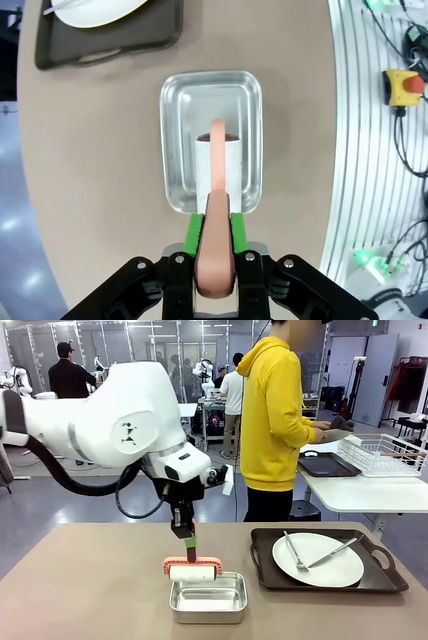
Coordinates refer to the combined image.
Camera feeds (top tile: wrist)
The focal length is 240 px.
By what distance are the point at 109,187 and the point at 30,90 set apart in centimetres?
26.2

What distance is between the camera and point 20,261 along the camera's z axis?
1.63 metres

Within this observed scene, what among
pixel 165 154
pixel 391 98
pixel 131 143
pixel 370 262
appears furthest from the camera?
pixel 370 262

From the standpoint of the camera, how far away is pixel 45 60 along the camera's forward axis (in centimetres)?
33.9

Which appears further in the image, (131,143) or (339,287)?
(131,143)

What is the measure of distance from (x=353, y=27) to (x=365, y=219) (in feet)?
1.49

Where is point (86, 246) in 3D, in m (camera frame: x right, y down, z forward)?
(-0.255, 0.167, 0.424)

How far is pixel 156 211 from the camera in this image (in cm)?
39.0

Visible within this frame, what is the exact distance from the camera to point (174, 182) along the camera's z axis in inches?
12.87

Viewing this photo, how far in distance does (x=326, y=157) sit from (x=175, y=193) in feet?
0.75

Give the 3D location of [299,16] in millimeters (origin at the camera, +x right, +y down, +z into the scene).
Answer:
(130, -221, 303)

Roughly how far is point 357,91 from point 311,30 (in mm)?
224

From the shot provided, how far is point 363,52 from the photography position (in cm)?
42.9

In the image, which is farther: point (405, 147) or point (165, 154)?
point (405, 147)

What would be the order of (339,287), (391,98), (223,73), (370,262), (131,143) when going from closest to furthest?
1. (339,287)
2. (223,73)
3. (131,143)
4. (391,98)
5. (370,262)

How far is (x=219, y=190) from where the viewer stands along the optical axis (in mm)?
176

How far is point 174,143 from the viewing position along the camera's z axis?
1.028 ft

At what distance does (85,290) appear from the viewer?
1.494ft

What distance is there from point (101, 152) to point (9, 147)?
5.562 ft

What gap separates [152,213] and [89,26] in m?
0.33

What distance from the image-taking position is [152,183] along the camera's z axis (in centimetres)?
38.0

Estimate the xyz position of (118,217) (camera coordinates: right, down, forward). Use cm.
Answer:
(-16.9, 9.4, 40.0)

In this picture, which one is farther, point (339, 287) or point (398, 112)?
point (398, 112)
